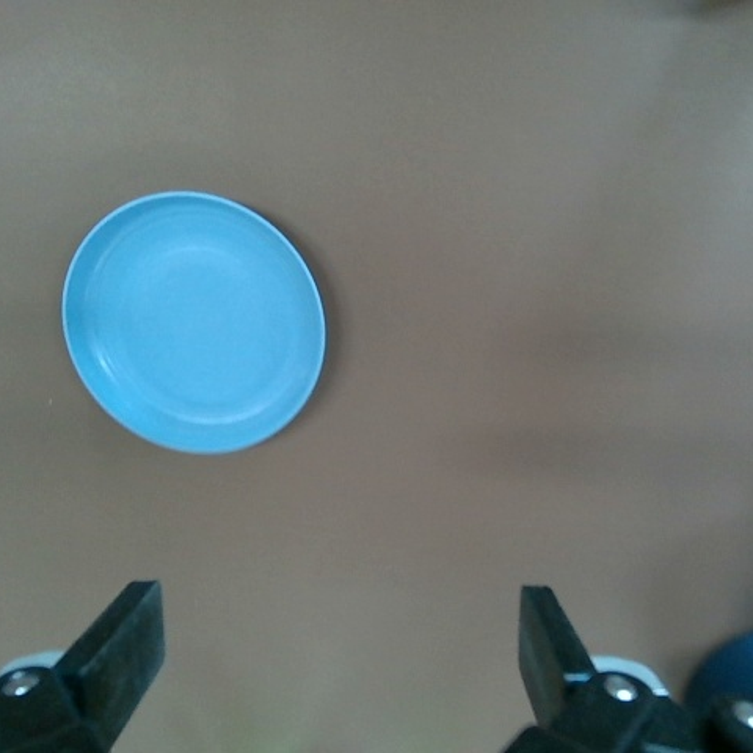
[request] From this vantage point, how far off is the blue plate seen at [192, 309]? No need to be exact. Reply in plain English.
[reply] The depth of the blue plate seen at [192, 309] is 47 centimeters.
[request] Tell me if the blue plate seen at [192, 309] is wider than 15 centimeters.
[reply] yep
